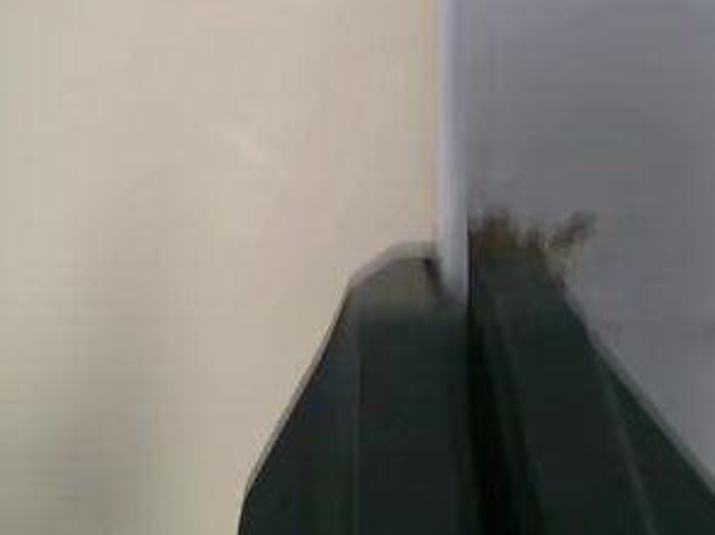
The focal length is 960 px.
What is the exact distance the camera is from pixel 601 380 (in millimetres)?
70

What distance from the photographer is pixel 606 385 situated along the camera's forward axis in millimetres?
70

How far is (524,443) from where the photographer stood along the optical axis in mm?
65

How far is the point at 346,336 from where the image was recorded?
0.252 feet
